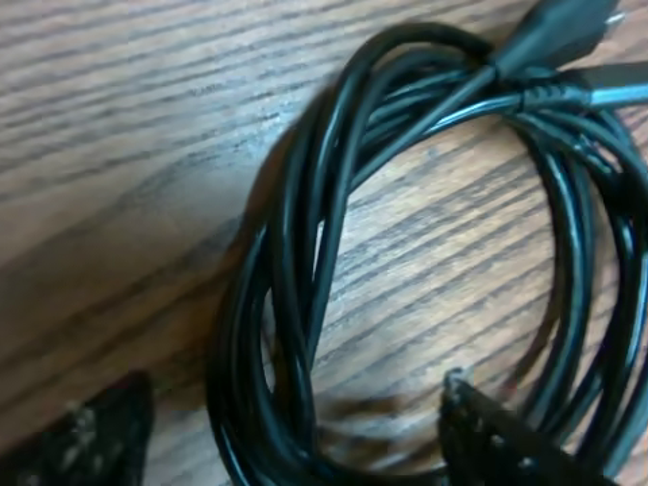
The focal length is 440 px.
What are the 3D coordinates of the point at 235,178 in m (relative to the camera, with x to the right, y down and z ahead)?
(-0.023, -0.016, 0.111)

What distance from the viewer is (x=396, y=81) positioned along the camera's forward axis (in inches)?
4.10

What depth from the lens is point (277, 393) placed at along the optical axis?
0.370ft

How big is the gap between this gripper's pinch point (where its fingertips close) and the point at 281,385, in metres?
0.019

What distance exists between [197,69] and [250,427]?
8.7cm

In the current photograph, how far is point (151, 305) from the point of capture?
4.18 inches

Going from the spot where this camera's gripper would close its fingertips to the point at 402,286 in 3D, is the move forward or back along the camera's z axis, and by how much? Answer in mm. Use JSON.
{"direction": "forward", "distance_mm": 27}

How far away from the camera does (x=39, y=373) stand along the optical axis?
0.100m

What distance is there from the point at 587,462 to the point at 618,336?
36 mm

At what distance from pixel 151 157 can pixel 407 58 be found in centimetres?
6.5

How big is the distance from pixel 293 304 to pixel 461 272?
0.056 meters

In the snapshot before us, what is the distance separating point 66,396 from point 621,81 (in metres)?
0.150

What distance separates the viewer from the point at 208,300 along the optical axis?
0.110m

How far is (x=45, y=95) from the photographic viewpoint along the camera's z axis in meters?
0.100

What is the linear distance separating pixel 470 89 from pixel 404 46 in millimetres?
30

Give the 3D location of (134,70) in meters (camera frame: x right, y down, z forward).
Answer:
(-0.046, -0.042, 0.104)

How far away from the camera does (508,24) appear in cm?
12.9

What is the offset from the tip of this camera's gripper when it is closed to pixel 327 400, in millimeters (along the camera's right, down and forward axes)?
(6, 8, 23)

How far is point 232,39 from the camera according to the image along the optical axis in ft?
0.361

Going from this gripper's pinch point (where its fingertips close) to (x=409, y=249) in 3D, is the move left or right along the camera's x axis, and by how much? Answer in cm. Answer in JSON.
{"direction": "right", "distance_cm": 2.9}

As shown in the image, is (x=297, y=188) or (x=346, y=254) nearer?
(x=297, y=188)

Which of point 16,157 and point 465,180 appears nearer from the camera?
point 16,157

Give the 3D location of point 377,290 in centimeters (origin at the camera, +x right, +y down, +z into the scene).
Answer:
(1.4, 1.3, 12.1)

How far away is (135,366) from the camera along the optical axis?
10.6 cm
